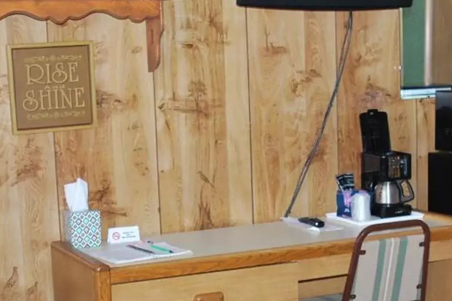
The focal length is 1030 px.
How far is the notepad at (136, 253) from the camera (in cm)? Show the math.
Edge pixels: (82, 252), (191, 253)
True span ≈ 36.3 cm
Apparent span = √((191 − 82)² + (253 − 252)²) = 109 px
Distance from the camera = focal length × true span ÷ apparent span = 1030 × 36.3 ÷ 109 = 343.0 cm
